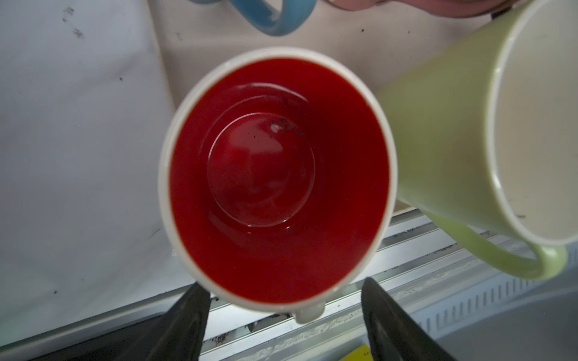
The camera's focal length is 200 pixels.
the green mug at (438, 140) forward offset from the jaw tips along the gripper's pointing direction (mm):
12
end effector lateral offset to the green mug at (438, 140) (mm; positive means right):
59
